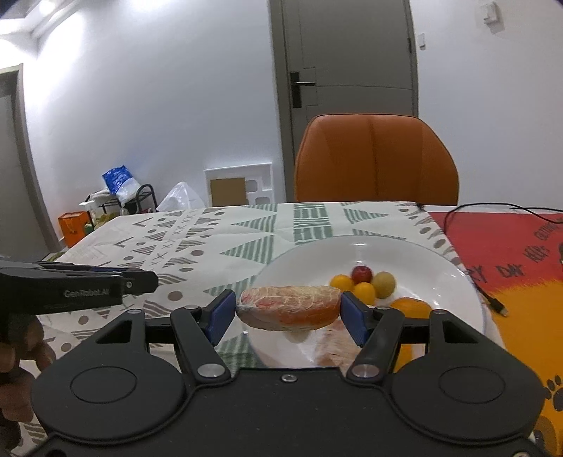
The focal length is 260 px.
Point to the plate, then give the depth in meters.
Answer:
[440,260], 0.238 meters

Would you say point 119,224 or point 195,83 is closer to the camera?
point 119,224

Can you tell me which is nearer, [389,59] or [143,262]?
[143,262]

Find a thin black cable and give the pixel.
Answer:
(497,305)

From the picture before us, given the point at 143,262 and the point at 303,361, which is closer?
the point at 303,361

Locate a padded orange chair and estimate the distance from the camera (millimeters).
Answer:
[377, 158], 708 millimeters

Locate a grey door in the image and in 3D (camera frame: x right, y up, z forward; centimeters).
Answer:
(345, 88), at (34.2, 87.6, 140.7)

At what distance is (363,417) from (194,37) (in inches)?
75.31

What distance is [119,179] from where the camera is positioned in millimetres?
1624

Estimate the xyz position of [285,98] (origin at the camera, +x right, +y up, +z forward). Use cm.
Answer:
(-2.3, 81.8, 146.6)

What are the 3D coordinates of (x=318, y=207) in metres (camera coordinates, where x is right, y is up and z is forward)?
(0.052, 0.044, 0.470)

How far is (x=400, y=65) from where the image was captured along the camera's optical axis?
1.294 metres

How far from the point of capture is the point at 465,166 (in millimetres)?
993

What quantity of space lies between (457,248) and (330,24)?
5.152ft

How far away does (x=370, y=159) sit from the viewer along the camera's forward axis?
0.704 meters

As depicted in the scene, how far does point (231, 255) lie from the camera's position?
34.6 cm

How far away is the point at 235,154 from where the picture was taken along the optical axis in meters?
1.651

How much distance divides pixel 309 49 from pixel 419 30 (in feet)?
2.338

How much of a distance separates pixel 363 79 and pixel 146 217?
4.792 feet

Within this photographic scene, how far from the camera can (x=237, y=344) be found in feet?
0.712

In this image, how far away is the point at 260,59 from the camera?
1.358 m
